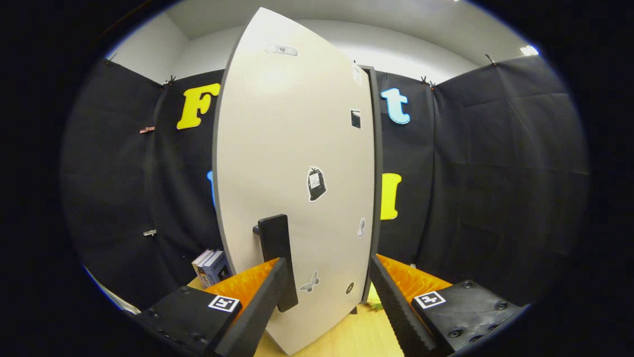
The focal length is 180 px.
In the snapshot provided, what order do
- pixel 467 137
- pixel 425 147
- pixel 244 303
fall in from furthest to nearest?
pixel 425 147
pixel 467 137
pixel 244 303

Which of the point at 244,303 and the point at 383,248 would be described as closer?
the point at 244,303

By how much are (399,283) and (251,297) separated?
9.6 cm

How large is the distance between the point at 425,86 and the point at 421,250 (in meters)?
1.386

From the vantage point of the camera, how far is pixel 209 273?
1.621 feet

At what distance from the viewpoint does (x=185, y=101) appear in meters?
0.813

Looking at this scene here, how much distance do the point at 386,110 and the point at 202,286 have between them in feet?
4.969

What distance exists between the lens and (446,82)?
0.839 meters

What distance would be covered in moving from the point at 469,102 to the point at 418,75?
52.9 centimetres

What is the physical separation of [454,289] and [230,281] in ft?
0.461

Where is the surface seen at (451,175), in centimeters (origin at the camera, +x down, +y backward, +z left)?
(-2.5, -91.0, -83.2)

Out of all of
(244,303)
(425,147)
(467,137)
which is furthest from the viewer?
(425,147)

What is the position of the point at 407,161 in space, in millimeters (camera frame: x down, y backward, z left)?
(-125, -1023, -553)

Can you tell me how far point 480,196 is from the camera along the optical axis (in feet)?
2.234

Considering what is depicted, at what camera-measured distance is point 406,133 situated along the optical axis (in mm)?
1013

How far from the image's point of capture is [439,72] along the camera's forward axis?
40.12 inches

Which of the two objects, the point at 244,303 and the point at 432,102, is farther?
the point at 432,102

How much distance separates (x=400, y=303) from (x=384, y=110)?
1130 mm

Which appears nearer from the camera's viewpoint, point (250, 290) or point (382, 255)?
point (250, 290)

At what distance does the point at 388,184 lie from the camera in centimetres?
101.4

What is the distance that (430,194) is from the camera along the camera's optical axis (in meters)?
1.059

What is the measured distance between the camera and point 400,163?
40.04 inches

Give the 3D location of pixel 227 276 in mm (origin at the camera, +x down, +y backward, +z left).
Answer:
(484, -617, 396)
